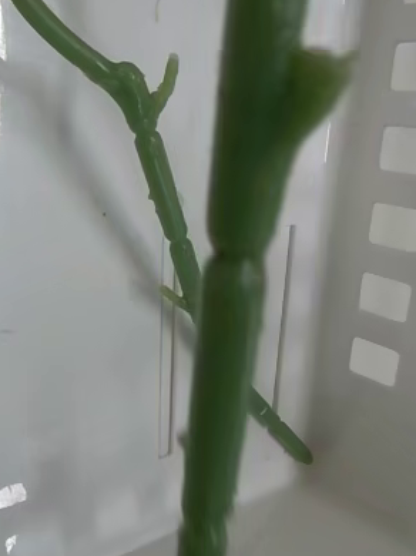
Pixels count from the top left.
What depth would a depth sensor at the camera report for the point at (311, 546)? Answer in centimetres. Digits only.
19.2
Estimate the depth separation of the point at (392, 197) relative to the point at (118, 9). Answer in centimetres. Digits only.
4.9
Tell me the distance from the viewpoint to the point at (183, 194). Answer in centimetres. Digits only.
16.2
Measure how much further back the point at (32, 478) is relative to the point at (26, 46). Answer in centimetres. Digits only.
2.6
